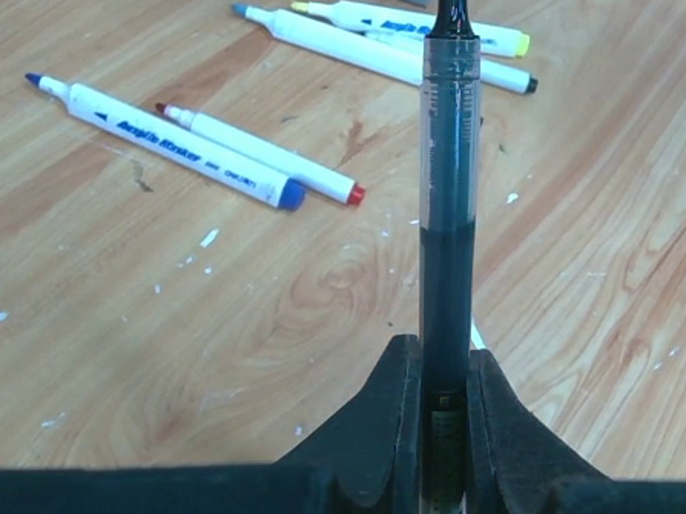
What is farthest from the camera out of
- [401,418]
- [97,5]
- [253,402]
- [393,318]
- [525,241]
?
[97,5]

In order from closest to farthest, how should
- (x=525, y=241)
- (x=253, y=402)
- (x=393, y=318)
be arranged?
(x=253, y=402) → (x=393, y=318) → (x=525, y=241)

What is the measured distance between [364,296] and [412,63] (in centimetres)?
11.4

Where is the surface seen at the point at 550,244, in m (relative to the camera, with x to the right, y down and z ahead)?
(0.088, -0.005, 0.272)

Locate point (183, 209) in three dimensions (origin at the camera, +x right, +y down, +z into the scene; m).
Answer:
(-0.058, -0.017, 0.258)

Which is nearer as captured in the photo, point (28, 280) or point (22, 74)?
point (28, 280)

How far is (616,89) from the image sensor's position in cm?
32.1

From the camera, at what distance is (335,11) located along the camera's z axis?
307 mm

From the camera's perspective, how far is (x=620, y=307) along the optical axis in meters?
0.262

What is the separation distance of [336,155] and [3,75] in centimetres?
12.8

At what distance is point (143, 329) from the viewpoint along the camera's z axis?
0.235 meters

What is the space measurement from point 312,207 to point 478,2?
0.153 meters

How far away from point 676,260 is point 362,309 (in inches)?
5.68

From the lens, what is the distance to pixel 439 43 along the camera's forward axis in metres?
0.102

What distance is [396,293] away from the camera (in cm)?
25.3

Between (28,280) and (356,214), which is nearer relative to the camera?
(28,280)

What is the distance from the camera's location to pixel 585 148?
300mm

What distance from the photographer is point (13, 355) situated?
227mm

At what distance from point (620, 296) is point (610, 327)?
0.054 feet

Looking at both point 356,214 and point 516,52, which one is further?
point 516,52

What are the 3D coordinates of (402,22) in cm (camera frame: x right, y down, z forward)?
(2.8, -10.7, 30.4)

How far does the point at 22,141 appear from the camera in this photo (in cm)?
26.3
